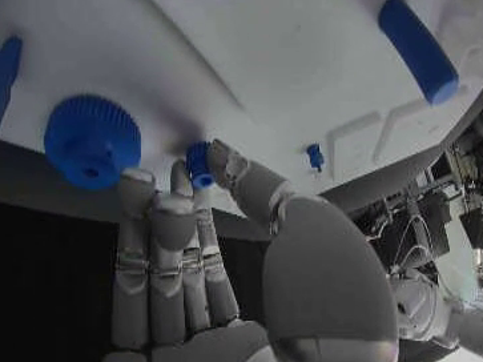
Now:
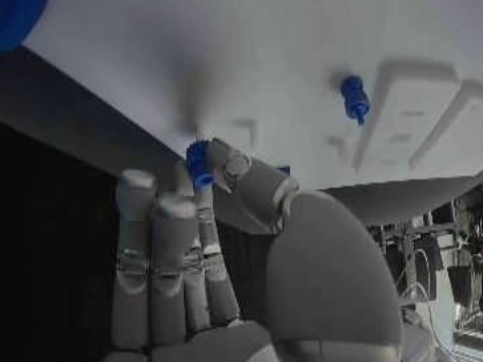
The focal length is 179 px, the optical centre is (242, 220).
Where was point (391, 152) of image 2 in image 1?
[353, 164]
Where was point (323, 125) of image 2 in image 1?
[302, 167]
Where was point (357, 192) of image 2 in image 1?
[342, 188]
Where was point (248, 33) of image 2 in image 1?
[251, 149]
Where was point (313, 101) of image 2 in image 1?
[292, 160]
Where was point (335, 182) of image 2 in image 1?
[324, 187]
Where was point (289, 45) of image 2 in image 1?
[273, 146]
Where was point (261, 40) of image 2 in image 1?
[258, 149]
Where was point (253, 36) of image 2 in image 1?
[253, 149]
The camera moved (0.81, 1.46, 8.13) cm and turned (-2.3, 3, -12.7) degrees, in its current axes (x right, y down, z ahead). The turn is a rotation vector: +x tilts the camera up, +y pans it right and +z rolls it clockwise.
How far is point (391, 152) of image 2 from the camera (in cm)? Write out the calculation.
Same point in image 1: (353, 164)
Lens distortion: too large to triangulate
Depth by eye ≈ 12.2 cm
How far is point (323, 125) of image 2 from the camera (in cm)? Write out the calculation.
Same point in image 1: (302, 167)
Lens distortion: too large to triangulate
Depth by eye ≈ 11.9 cm
